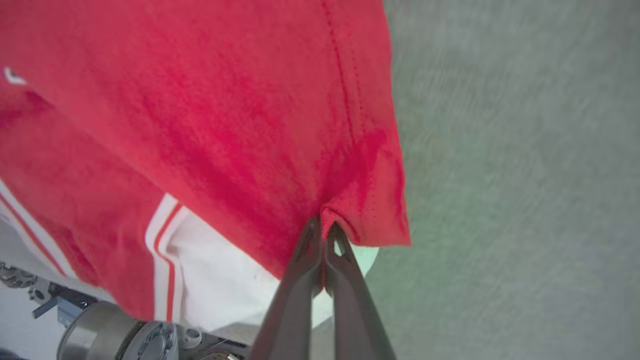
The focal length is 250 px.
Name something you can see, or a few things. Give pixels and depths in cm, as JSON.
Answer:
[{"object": "garment", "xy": [200, 99], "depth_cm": 9.2}]

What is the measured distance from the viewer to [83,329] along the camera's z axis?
0.969 feet

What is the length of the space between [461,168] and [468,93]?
0.029 meters

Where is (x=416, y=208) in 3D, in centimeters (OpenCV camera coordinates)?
(4.2, 1.2, 10.6)

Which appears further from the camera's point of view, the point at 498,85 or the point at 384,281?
the point at 384,281

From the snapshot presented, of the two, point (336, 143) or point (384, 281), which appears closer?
point (336, 143)

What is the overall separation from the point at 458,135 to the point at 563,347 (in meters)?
0.131

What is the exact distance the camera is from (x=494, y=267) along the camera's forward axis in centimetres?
11.1

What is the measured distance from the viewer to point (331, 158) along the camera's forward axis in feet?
0.309

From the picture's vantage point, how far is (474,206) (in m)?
0.103

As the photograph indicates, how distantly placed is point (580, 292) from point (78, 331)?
48.1 cm

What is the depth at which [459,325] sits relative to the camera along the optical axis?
0.410 ft

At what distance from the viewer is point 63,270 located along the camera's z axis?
13.7 centimetres

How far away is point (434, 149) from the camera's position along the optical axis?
0.316 feet

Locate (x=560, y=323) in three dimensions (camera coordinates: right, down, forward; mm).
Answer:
(121, 71, 117)

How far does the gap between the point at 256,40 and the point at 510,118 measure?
9.6cm

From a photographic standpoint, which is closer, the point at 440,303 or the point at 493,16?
the point at 493,16

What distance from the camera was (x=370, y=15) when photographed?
8.1 cm
